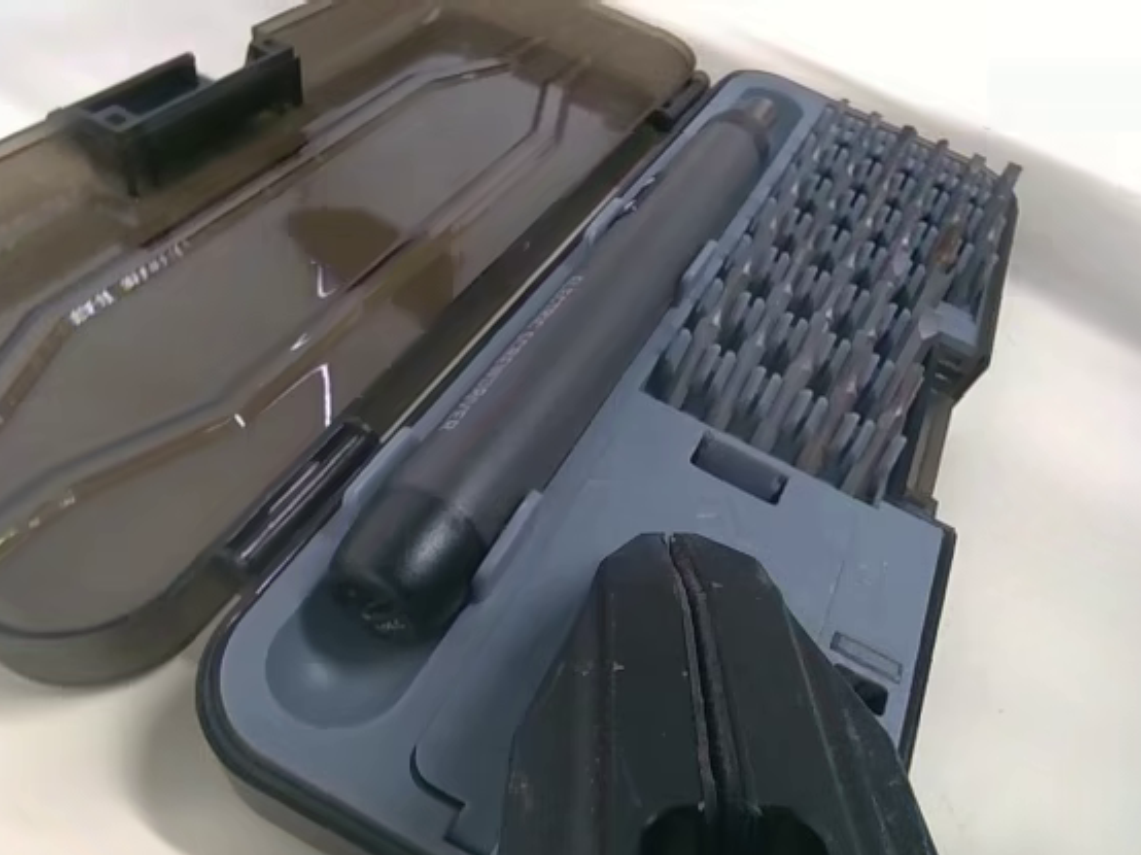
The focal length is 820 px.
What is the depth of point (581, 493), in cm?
11.1
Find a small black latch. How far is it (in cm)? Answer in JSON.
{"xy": [167, 118], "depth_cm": 15.0}
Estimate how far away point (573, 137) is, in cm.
18.5
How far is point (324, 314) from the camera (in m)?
0.14
